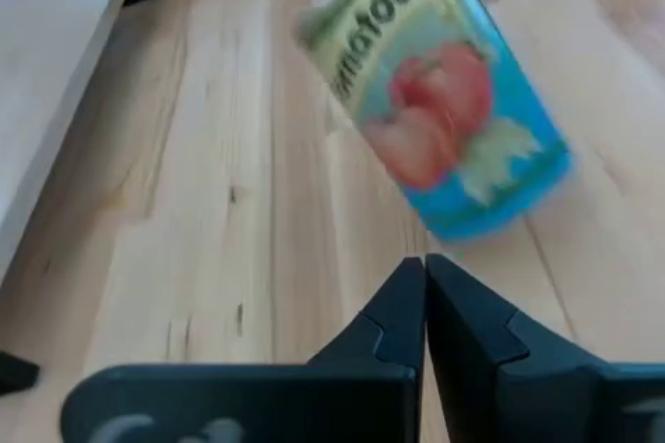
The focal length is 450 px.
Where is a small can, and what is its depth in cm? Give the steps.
Location: (404, 44)
Endpoints: (366, 140), (508, 46)
Apparent size = sqrt((508 - 366)^2 + (140 - 46)^2) = 170 px
Real size ≈ 6.3 cm
Distance = focal length * real size / apparent size = 450 * 6.3 / 170 = 16.7 cm
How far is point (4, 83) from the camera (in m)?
0.323
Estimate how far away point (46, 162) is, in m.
0.262
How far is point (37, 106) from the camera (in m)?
0.290
